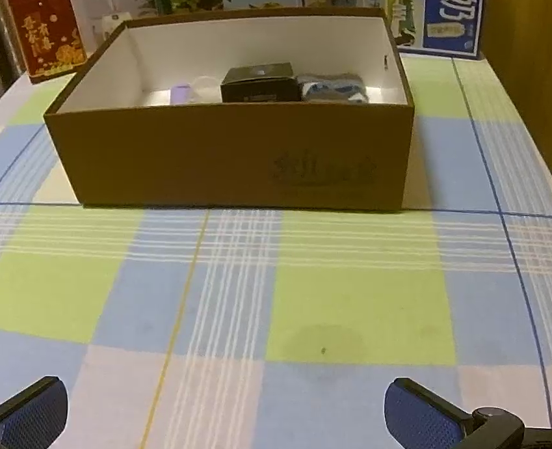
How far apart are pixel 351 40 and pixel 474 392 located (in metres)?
0.45

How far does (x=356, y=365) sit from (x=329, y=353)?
23mm

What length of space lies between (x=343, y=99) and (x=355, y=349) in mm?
295

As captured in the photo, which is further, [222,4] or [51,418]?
[222,4]

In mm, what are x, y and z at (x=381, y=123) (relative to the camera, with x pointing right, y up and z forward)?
(89, 85, 399)

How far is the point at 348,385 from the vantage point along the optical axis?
339mm

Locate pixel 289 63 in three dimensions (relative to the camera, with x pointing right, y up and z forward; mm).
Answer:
(20, 207, 604)

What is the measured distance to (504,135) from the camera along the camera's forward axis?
21.92 inches

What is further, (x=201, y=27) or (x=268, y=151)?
(x=201, y=27)

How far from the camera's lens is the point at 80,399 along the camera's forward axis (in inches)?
13.19

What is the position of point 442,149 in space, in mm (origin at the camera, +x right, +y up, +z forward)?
(194, 89, 538)

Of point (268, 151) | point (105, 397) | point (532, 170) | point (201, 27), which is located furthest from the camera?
point (201, 27)

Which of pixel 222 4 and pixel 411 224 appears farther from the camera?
pixel 222 4

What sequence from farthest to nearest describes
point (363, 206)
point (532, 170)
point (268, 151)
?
point (532, 170)
point (363, 206)
point (268, 151)

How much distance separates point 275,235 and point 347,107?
0.14m

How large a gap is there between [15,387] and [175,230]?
0.701 ft

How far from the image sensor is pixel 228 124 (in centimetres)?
41.4

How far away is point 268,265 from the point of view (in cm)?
43.0

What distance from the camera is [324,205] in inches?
18.58

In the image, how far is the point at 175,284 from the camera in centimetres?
42.0

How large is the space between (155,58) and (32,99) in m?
0.24

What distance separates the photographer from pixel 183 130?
1.384 ft

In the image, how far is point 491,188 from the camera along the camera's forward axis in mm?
489
